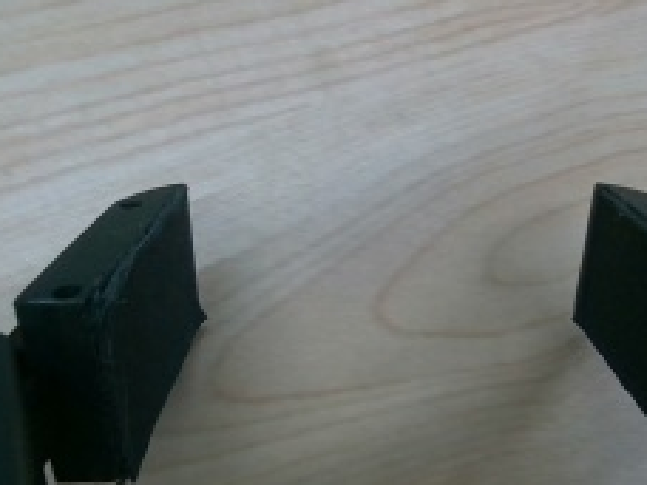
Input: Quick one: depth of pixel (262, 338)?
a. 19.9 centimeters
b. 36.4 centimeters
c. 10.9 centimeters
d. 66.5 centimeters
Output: c
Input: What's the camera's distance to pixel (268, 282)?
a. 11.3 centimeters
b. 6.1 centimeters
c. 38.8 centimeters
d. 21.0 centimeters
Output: a
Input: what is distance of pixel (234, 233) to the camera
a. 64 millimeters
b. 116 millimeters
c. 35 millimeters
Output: b
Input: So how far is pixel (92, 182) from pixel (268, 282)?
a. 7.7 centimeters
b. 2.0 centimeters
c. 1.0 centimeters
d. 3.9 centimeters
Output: d
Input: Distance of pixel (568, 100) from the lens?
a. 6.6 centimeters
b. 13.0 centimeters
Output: b
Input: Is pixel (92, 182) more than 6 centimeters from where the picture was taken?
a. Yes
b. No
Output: a
